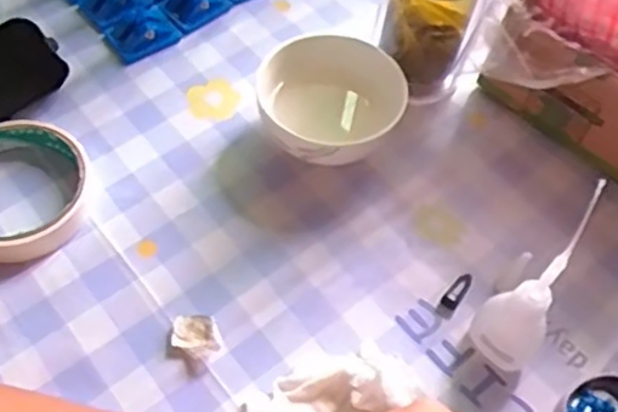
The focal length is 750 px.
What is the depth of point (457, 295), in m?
0.42
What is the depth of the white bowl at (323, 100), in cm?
46.8
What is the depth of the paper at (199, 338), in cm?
40.1
